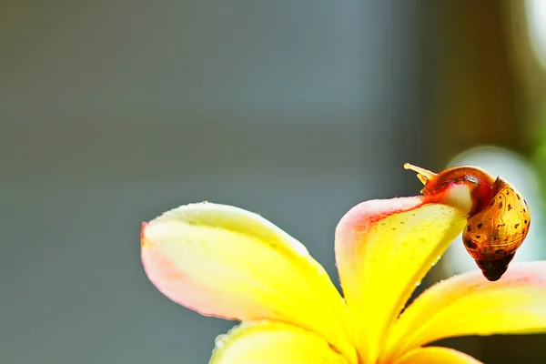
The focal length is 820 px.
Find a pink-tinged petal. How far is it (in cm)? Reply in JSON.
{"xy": [241, 270], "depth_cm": 12.9}
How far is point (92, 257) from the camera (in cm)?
15.8
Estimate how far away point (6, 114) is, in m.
0.158
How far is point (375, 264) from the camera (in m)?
0.131
